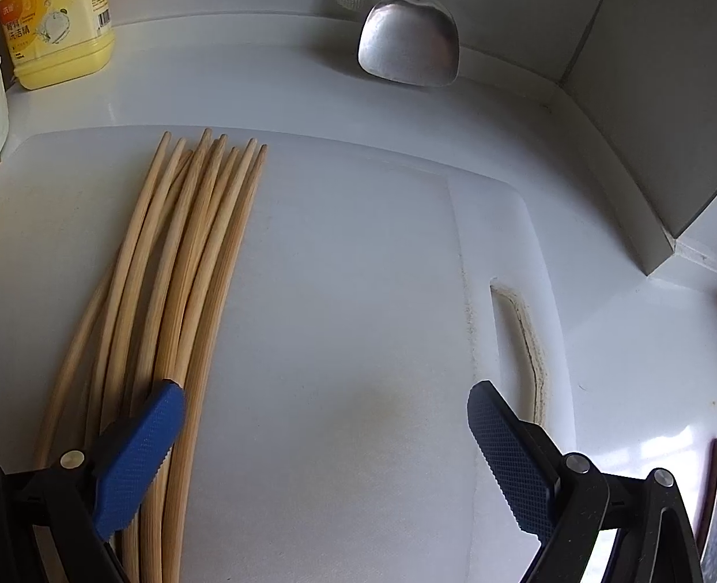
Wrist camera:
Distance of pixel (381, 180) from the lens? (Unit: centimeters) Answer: approximately 19.6 cm
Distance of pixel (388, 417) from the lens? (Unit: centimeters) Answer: approximately 12.9 cm
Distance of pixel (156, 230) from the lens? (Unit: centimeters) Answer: approximately 13.6 cm
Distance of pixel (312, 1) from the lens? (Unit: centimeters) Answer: approximately 28.5 cm
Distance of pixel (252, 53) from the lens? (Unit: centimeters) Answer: approximately 29.4 cm
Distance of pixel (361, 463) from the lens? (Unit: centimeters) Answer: approximately 11.8 cm
